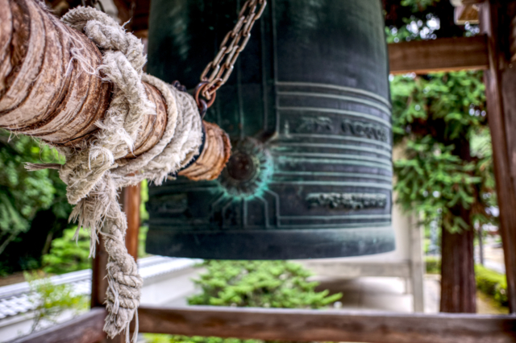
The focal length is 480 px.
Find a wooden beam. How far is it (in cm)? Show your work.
Location: (439, 55)
Opposite edges: (389, 59), (486, 51)
Size in pixels = sqrt((486 - 389)**2 + (59 - 51)**2) = 97 px
Physical size ~ 55.9 cm
Depth = focal length * physical size / size in pixels = 480 * 55.9 / 97 = 276.6 cm
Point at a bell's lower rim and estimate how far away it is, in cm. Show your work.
Location: (270, 243)
Opposite edges: (147, 243), (393, 241)
Size in pixels = sqrt((393 - 147)**2 + (243 - 241)**2) = 246 px
Physical size ~ 90.9 cm
Depth = focal length * physical size / size in pixels = 480 * 90.9 / 246 = 177.4 cm
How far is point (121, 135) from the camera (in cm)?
124.2
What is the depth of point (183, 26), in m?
1.869
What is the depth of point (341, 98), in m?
1.819
